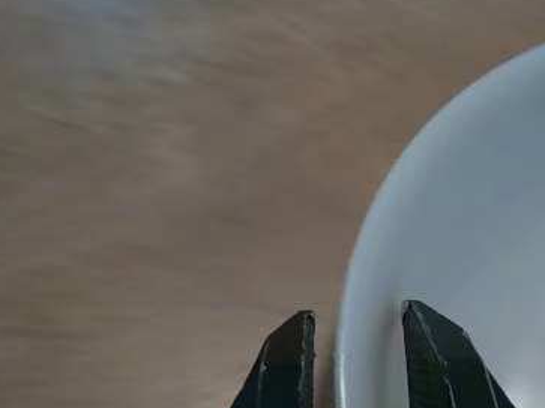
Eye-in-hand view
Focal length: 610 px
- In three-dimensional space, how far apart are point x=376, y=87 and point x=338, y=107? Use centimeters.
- 1.5 cm
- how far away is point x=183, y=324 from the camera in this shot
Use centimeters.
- 14.6 cm
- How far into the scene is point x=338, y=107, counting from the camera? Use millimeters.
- 190 mm
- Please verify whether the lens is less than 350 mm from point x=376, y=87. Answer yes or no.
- yes
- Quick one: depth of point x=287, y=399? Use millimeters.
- 79 mm
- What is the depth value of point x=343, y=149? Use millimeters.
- 181 mm
